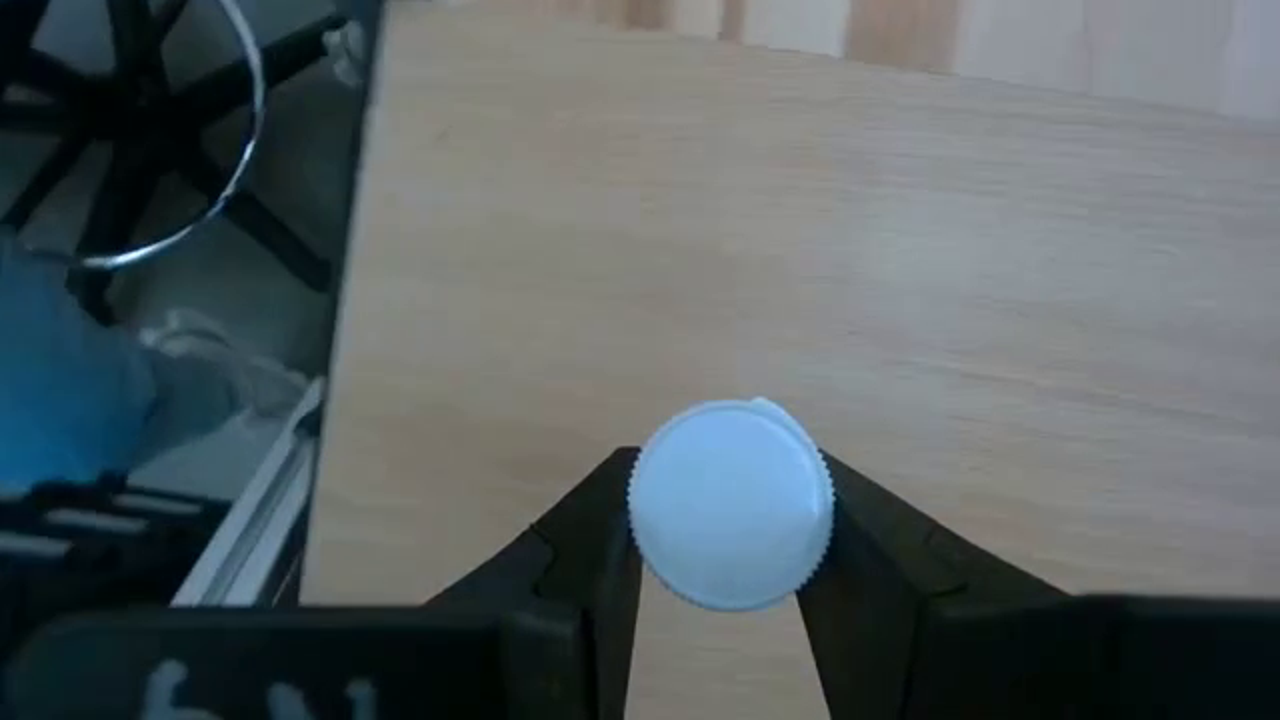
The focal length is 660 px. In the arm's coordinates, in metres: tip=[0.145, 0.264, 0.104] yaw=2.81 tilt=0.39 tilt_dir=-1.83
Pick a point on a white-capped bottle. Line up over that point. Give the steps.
White-capped bottle: at (731, 499)
Spot straight below the gripper: (710, 475)
Gap right in the picture ≈ 0.001 m
Gap up in the picture ≈ 0.001 m
Picture right, in the arm's axes = (cos(yaw), sin(yaw)) = (cos(2.81), sin(2.81)) = (-0.946, 0.326)
Picture up, in the arm's axes = (-sin(yaw), cos(yaw)) = (-0.326, -0.946)
Move = gap right × picture right + gap up × picture up = 0.001 × (-0.946, 0.326) + 0.001 × (-0.326, -0.946) = (-0.001, -0.001) m
Target = tip + move = (0.145, 0.264) + (-0.001, -0.001) = (0.144, 0.263) m
Distance to move = √((-0.001)² + (-0.001)²) = 0.001 m
Already lined up (within 0.02 m)? 0.001 < 0.02, so yes
